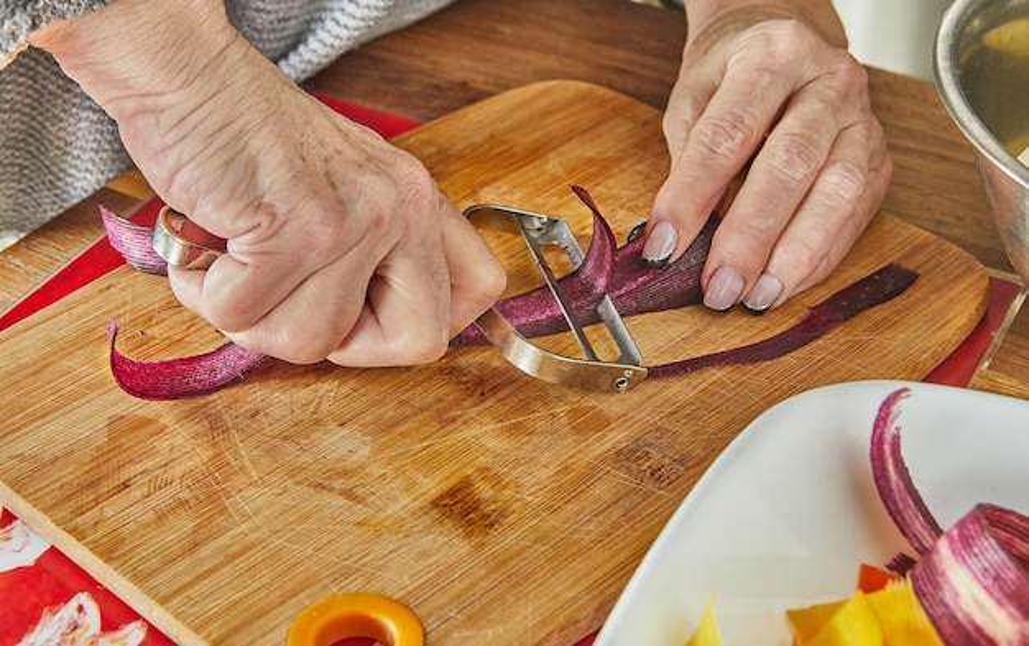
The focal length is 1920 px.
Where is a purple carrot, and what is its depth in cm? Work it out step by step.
Pixel: (605, 278)
Endpoints: (451, 341), (707, 252)
Apparent size = sqrt((707 - 451)**2 + (341 - 252)**2) = 271 px
Physical size ~ 7.8 cm
Distance from the camera = focal length * physical size / apparent size = 1920 * 7.8 / 271 = 55.3 cm
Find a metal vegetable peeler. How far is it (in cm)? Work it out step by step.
Pixel: (533, 352)
Endpoints: (493, 204), (604, 390)
Apparent size = sqrt((604 - 493)**2 + (390 - 204)**2) = 217 px
Physical size ~ 5.9 cm
Distance from the camera = focal length * physical size / apparent size = 1920 * 5.9 / 217 = 52.2 cm
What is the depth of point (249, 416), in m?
0.512
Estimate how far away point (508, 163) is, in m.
0.607
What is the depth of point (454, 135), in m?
0.620
